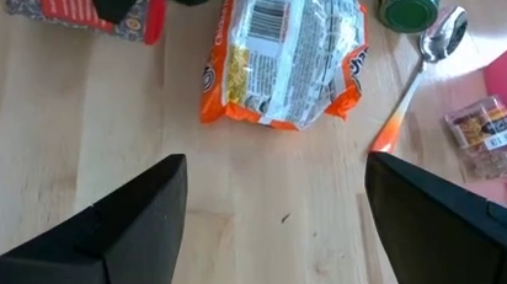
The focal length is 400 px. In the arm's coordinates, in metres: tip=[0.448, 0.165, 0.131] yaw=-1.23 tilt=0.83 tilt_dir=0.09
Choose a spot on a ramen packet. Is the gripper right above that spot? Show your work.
Ramen packet: at (284, 43)
Spot straight below the gripper: (204, 236)
Error right in the image ~ 0.040 m
Error up in the image ~ 0.115 m
Image right, in the arm's axes = (cos(yaw), sin(yaw)) = (cos(-1.23), sin(-1.23)) = (0.334, -0.942)
Image up, in the arm's axes = (-sin(yaw), cos(yaw)) = (0.942, 0.334)
Move = error right * image right + error up * image up = 0.040 * (0.334, -0.942) + 0.115 * (0.942, 0.334) = (0.122, 0.001) m
Target = tip + move = (0.448, 0.165) + (0.122, 0.001) = (0.570, 0.166) m
Length of the move = sqrt(0.122**2 + 0.001**2) = 0.122 m
Lined up (within 0.02 m)? 0.122 >= 0.02, so no
